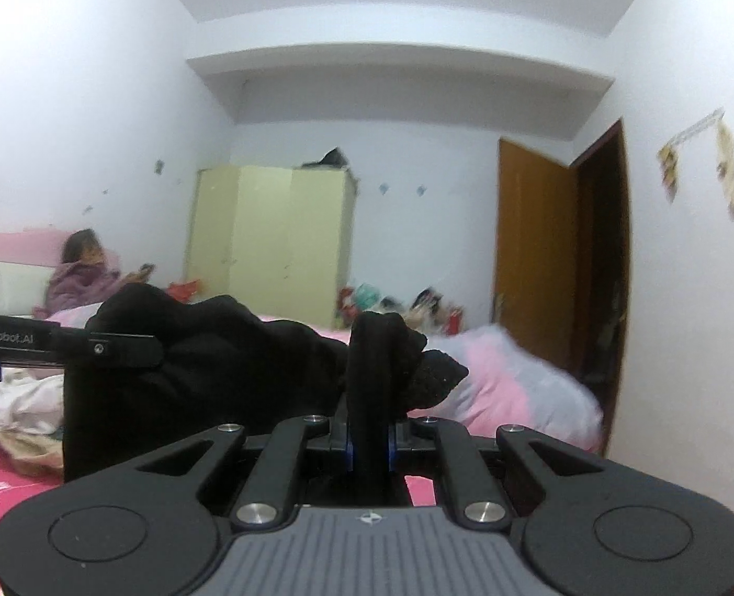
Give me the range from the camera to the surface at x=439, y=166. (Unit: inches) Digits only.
106.6
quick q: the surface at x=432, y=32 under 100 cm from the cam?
No
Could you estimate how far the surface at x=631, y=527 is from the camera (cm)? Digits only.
4.5
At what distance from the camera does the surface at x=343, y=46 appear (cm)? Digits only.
196.4
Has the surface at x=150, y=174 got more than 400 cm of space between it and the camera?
No
